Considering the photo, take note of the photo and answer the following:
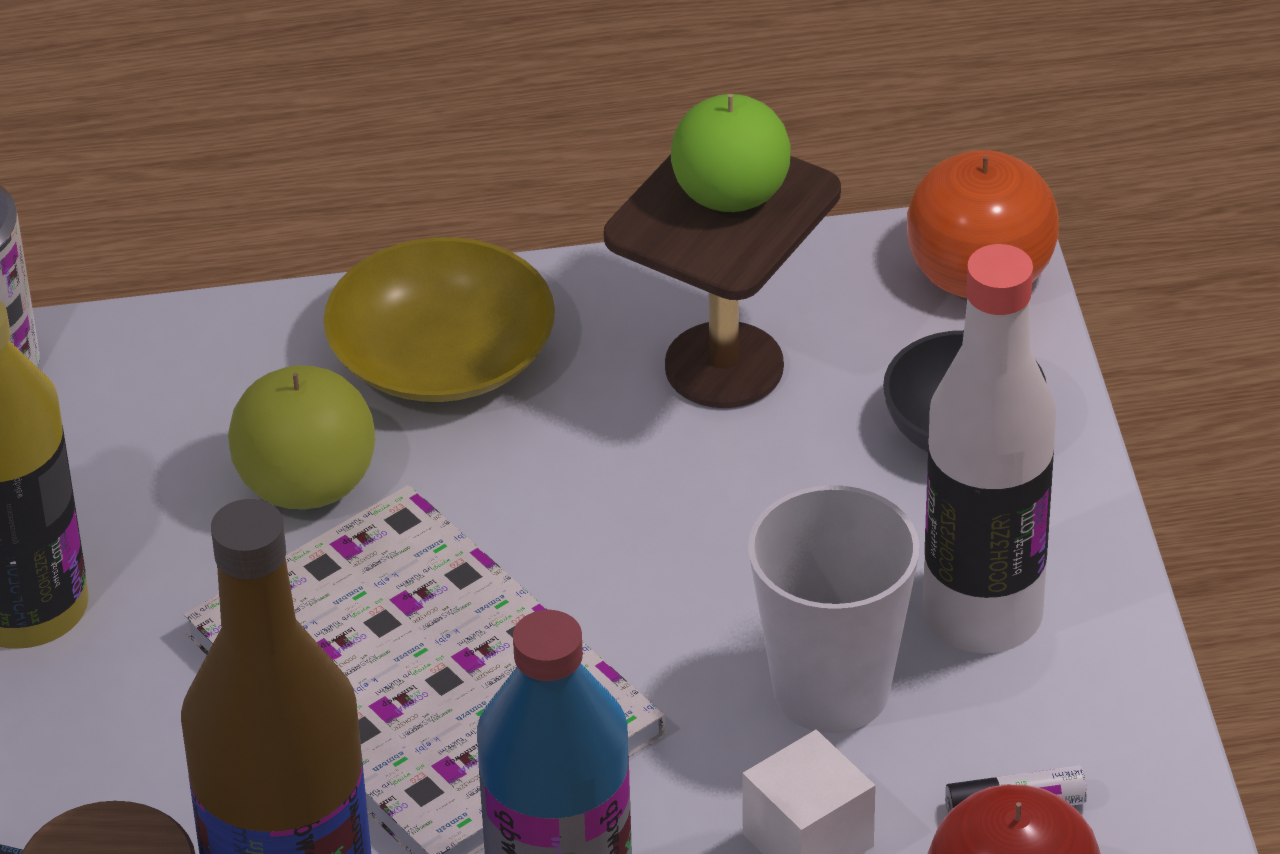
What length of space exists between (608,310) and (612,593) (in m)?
0.21

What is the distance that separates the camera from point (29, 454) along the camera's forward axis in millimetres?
2104

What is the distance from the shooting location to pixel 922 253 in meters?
2.33

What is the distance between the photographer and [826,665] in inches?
82.48

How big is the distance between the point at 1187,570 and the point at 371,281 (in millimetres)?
932

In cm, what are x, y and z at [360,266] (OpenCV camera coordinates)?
(-14.8, -8.5, 234.3)

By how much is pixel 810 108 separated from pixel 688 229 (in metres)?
1.24

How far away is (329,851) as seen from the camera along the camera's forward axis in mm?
1926

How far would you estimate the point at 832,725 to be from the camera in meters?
2.13

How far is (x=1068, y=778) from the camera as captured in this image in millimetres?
2091

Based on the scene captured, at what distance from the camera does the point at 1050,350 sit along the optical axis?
91.61 inches

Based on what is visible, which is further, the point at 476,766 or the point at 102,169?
the point at 102,169

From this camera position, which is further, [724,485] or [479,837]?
[724,485]

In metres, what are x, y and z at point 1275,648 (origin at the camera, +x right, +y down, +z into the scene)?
(0.438, 0.153, 3.040)

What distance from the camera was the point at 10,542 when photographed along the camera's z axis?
2.14m

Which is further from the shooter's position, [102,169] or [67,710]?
[102,169]

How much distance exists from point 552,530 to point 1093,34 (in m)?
1.39

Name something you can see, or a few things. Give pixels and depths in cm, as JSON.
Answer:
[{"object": "block", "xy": [808, 801], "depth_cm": 204.9}]
